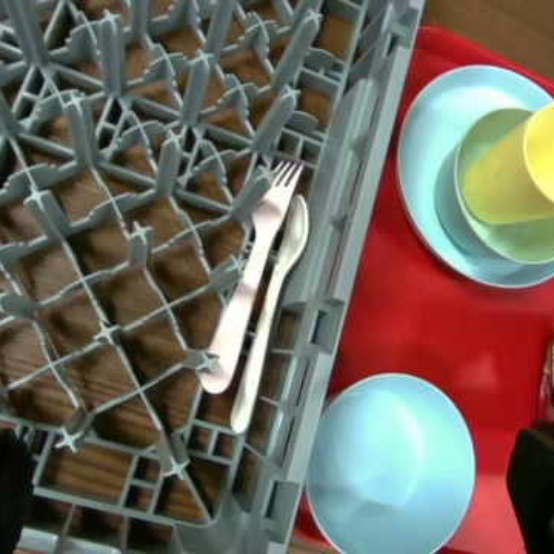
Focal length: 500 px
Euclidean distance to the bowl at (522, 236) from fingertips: 35.8 centimeters
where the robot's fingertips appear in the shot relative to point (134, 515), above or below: above
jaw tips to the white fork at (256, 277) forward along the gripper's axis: 21.5 centimeters
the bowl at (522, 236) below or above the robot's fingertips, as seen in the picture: above
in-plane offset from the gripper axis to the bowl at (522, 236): 19.6 centimeters to the right, 6.9 centimeters down
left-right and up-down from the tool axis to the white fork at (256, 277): 0.9 centimeters to the left, 6.8 centimeters down
